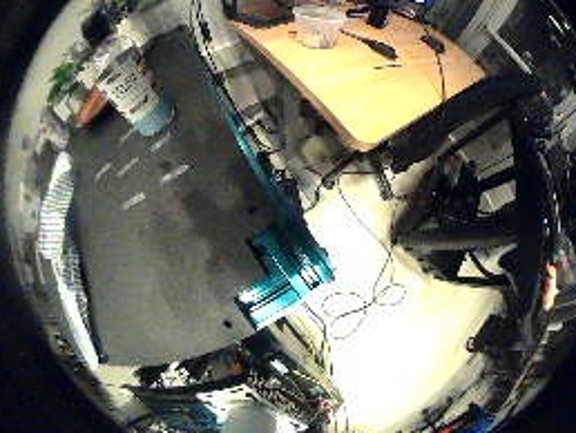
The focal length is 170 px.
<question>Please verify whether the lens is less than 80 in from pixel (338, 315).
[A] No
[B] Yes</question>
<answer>B</answer>
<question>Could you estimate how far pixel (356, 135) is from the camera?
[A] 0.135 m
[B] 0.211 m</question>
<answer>B</answer>
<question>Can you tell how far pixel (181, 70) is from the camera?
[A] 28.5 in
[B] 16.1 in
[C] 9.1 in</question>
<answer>C</answer>
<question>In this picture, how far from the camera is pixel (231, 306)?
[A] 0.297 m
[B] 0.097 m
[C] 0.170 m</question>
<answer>C</answer>
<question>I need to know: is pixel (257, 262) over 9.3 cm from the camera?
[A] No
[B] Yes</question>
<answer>B</answer>
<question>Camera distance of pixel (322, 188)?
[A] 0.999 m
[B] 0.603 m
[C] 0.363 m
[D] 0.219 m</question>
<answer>A</answer>
